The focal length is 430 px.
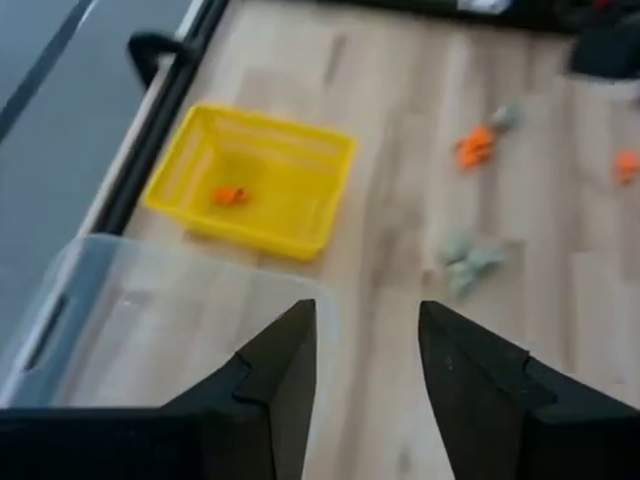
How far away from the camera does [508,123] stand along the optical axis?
44.3 centimetres

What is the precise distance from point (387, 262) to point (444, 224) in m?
0.07

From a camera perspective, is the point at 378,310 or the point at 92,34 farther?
the point at 92,34

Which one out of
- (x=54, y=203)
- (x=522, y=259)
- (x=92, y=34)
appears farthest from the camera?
(x=92, y=34)

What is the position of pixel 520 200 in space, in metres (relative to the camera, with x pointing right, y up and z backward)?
(0.192, 0.038, -0.408)

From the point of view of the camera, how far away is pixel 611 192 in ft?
1.34

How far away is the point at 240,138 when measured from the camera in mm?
408

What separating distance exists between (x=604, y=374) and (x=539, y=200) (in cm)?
16.3

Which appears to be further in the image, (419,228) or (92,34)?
(92,34)

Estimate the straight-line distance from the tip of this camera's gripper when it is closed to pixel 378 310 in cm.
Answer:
26.1

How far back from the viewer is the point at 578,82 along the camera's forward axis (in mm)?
471

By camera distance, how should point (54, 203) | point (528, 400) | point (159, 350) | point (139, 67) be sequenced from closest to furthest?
point (528, 400)
point (159, 350)
point (139, 67)
point (54, 203)

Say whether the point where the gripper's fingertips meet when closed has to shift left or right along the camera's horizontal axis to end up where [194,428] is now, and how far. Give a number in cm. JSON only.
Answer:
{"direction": "left", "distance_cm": 2.3}

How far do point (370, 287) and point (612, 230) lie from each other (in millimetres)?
236

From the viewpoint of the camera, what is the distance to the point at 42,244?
1406mm

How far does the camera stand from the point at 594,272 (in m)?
0.38

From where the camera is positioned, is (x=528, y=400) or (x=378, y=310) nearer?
(x=528, y=400)

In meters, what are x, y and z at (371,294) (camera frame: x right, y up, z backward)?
(0.044, -0.046, -0.371)

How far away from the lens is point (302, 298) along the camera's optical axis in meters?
0.37

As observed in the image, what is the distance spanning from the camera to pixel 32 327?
0.950 feet

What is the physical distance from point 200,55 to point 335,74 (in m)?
0.15

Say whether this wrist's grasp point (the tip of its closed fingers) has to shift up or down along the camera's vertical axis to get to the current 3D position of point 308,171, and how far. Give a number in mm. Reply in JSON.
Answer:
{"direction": "up", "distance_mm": 85}

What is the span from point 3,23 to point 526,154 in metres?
2.27

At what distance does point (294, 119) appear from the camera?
455mm

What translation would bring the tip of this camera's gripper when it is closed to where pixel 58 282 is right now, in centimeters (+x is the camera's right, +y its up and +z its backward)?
(-19.5, -0.9, -19.3)

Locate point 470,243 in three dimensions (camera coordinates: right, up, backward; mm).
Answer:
(137, -3, -390)

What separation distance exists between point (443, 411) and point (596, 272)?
0.36 meters
